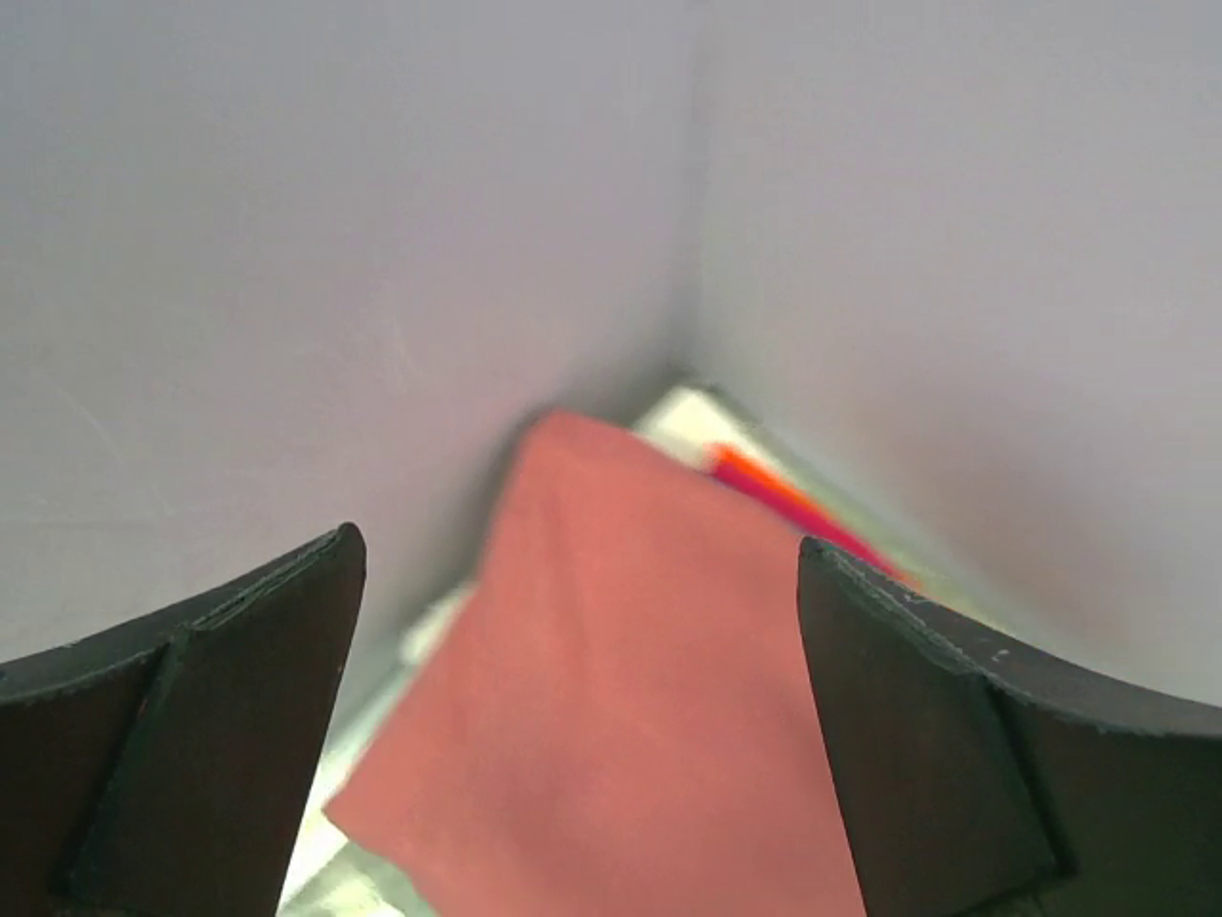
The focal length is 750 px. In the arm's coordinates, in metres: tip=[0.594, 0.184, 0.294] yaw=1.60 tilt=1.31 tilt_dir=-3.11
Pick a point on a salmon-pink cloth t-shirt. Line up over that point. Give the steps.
Salmon-pink cloth t-shirt: at (604, 746)
Going straight down, the gripper lands at: (605, 682)
Error right in the picture ≈ -0.001 m
Error up in the picture ≈ -0.025 m
Picture right, in the arm's axes = (cos(yaw), sin(yaw)) = (cos(1.60), sin(1.60)) = (-0.029, 1.000)
Picture up, in the arm's axes = (-sin(yaw), cos(yaw)) = (-1.000, -0.029)
Move = error right · picture right + error up · picture up = -0.001 · (-0.029, 1.000) + (-0.025) · (-1.000, -0.029) = (0.025, 0.000) m
Goal = tip + move = (0.594, 0.184) + (0.025, 0.000) = (0.619, 0.184) m
Distance to move = √(0.025² + 0.000²) = 0.025 m
Lined up already (within 0.02 m)? 0.025 ≥ 0.02, so no
